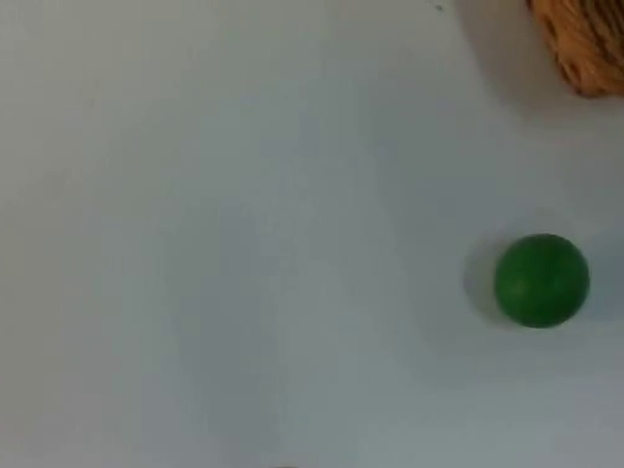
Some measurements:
Before I pick it up, is the green ball at column 542, row 280 wider than 9cm? -> no
